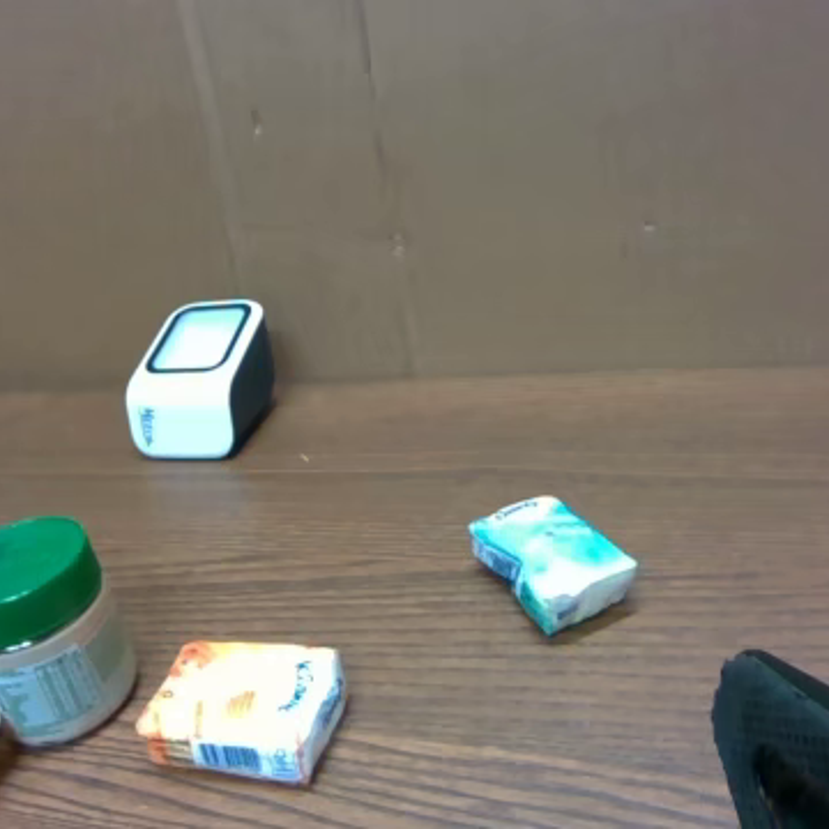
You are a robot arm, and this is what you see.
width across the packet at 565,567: 7 cm
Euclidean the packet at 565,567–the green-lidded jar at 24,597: 24 cm
